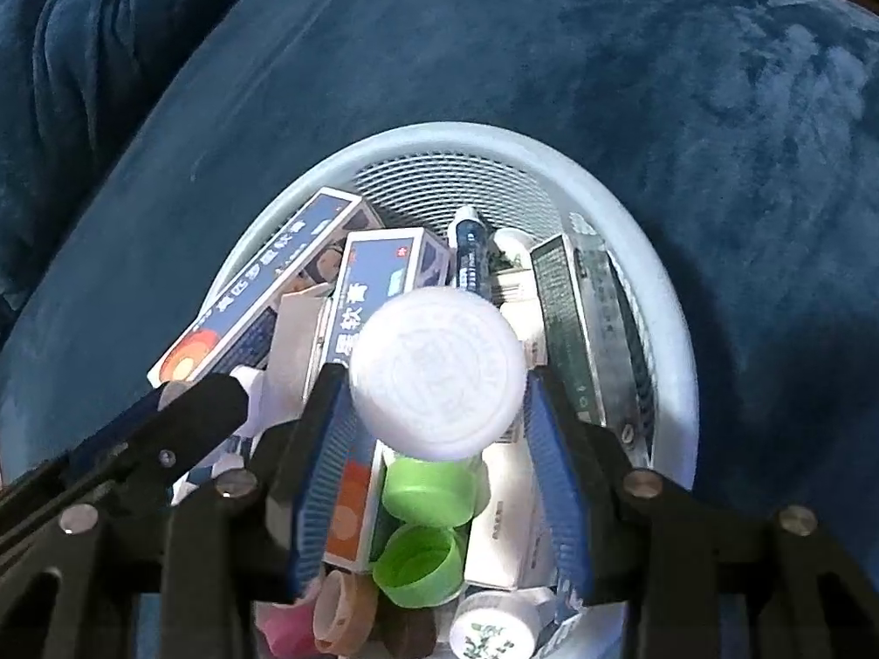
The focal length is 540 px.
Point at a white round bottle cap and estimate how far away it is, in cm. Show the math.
Pixel: (437, 369)
Endpoints: (352, 355), (524, 393)
Size in pixels = √((524 − 352)² + (393 − 355)²) = 176 px
Physical size ≈ 4.1 cm
Depth = focal length × physical size / size in pixels = 540 × 4.1 / 176 = 12.6 cm
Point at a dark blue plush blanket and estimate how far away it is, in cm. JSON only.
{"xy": [859, 216], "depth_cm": 18.2}
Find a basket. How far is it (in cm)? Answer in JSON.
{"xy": [422, 172], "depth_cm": 24.7}
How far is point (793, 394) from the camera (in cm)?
17.6
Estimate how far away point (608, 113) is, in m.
0.272
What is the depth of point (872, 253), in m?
0.173
